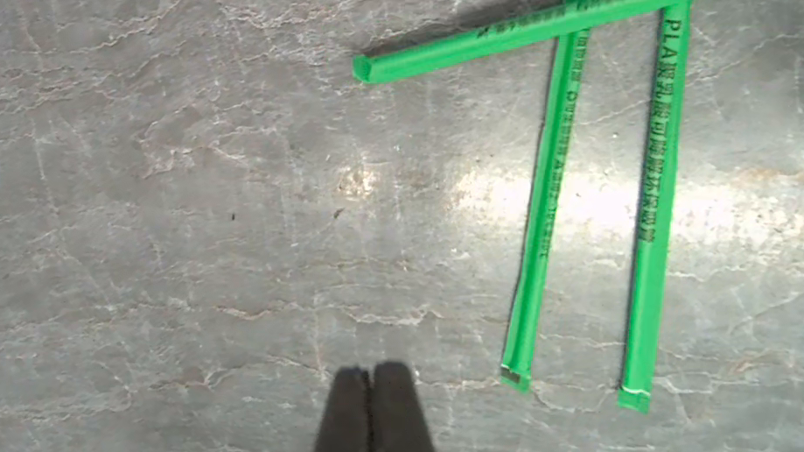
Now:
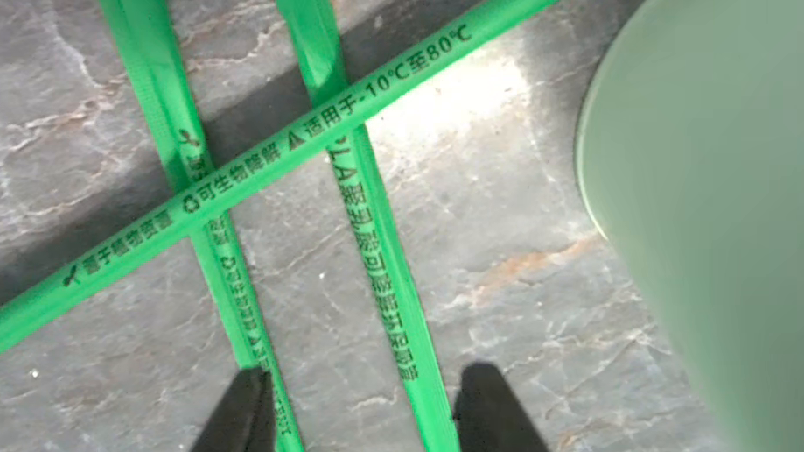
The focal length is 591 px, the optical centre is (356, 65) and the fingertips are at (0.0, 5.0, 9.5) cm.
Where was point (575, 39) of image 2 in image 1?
out of view
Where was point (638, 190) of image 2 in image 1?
out of view
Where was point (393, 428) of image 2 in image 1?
[610, 296]
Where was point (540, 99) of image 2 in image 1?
out of view
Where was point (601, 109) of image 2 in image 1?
out of view
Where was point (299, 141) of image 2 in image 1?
out of view
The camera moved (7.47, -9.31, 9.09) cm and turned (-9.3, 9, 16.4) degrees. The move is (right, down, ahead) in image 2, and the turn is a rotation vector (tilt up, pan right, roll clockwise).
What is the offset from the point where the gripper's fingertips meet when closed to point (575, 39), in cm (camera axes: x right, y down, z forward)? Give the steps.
In image 1: out of view, so can't triangulate
Depth by eye ≈ 13.6 cm
Right of the camera = (x - centre x) × depth / focal length = (575 - 356) × 13.6 / 591 = 5.0 cm
Down from the camera = (y - centre y) × depth / focal length = (39 - 65) × 13.6 / 591 = -0.6 cm
From the fingertips = (right, down, depth) - fingertips = (5.0, -0.6, 13.6) - (0.0, 5.0, 9.5) = (5.0, -5.6, 4.1) cm
Would closing now pinch that exact spot? no
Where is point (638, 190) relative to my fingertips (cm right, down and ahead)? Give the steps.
In image 1: out of view, so can't triangulate
Depth by eye ≈ 12.3 cm
Right of the camera ≈ 5.9 cm
Down from the camera ≈ 2.4 cm
From the fingertips = (right, down, depth) - fingertips = (5.9, 2.4, 12.3) - (0.0, 5.0, 9.5) = (5.9, -2.6, 2.8) cm
Would closing now pinch that exact spot? no
